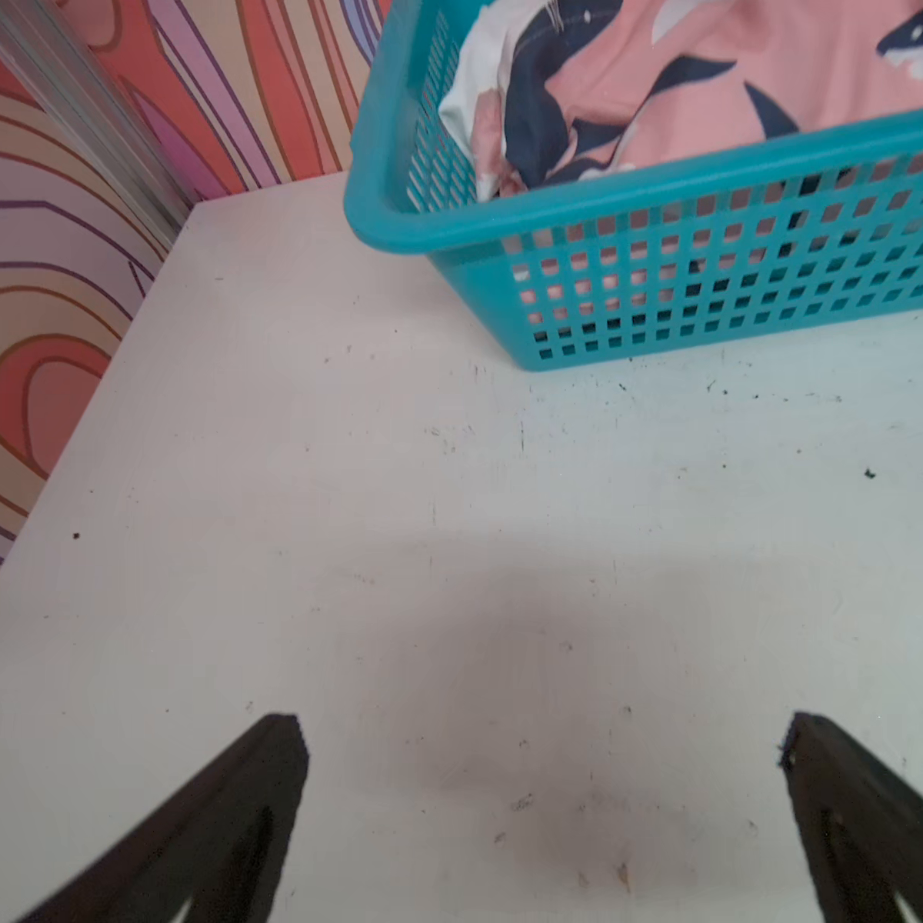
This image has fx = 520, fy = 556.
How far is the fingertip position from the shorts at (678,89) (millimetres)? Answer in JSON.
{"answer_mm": 199}
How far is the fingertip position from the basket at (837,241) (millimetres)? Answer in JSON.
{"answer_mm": 193}
